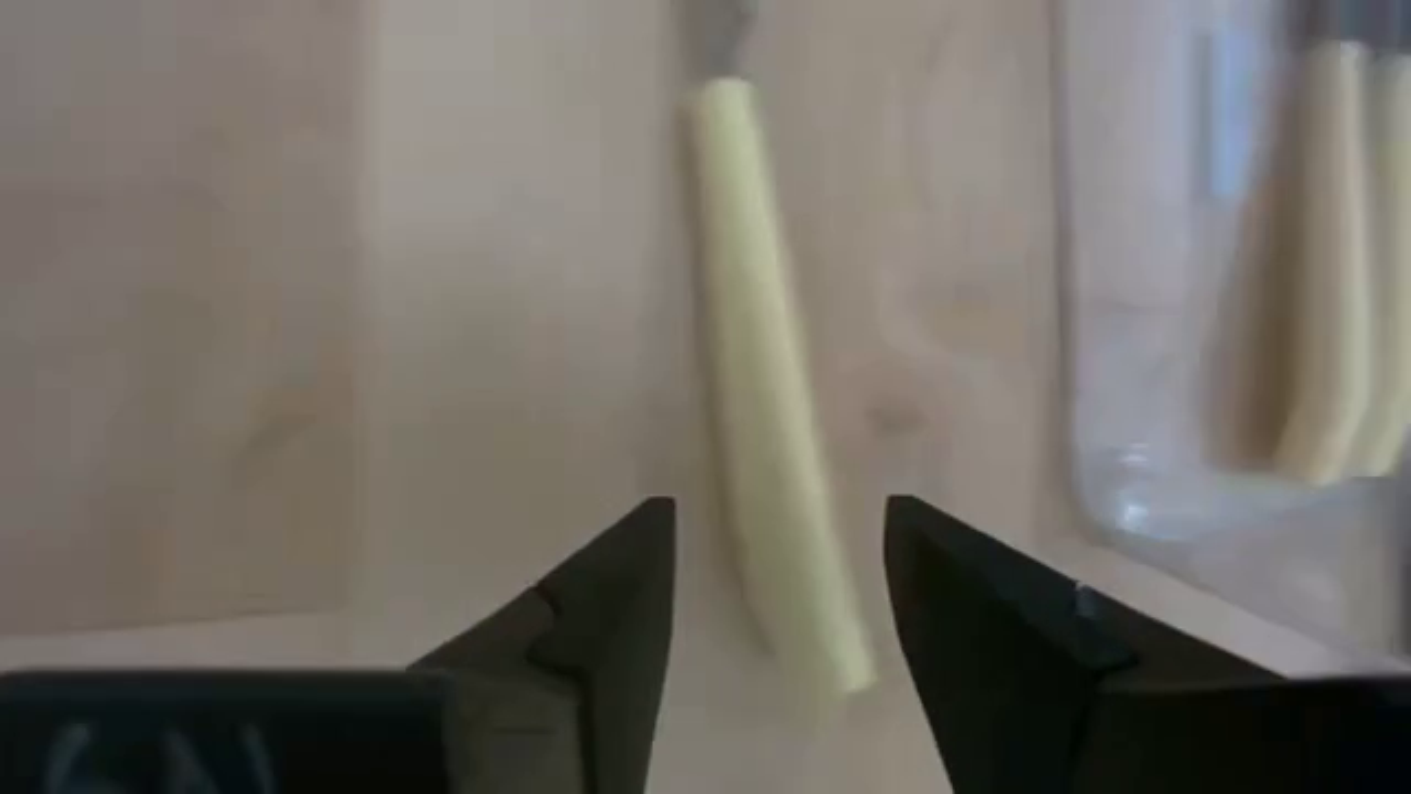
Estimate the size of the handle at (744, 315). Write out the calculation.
Physical size: about 12.4 cm
Edge pixels: (698, 94), (823, 693)
Size in the image = sqrt((823 - 698)^2 + (693 - 94)^2) = 612 px
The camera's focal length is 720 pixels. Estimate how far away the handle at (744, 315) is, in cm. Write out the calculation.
Depth = focal length * physical size / size in the image = 720 * 12.4 / 612 = 14.6 cm
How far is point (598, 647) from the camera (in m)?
0.06
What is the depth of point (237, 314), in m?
0.11
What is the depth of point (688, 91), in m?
0.14
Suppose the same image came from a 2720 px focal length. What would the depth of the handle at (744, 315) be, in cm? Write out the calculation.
Depth = focal length * physical size / size in the image = 2720 * 12.4 / 612 = 55.1 cm
